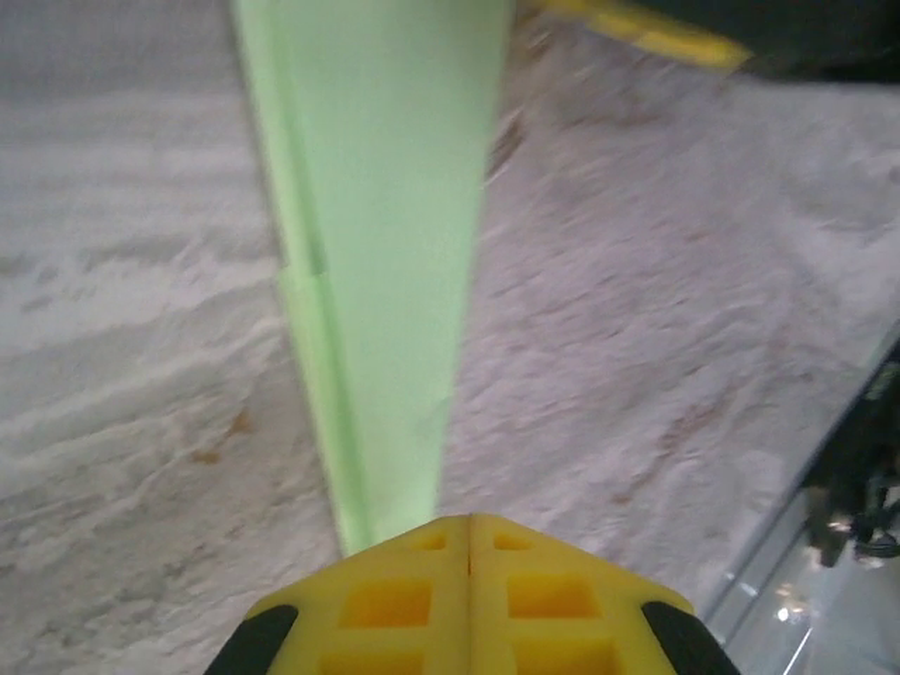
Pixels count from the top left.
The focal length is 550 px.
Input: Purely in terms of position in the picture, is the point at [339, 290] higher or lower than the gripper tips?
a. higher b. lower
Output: a
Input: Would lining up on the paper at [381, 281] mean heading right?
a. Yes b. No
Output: b
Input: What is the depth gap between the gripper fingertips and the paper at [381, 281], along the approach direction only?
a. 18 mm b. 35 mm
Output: b
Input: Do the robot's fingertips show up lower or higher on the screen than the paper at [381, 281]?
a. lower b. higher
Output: a
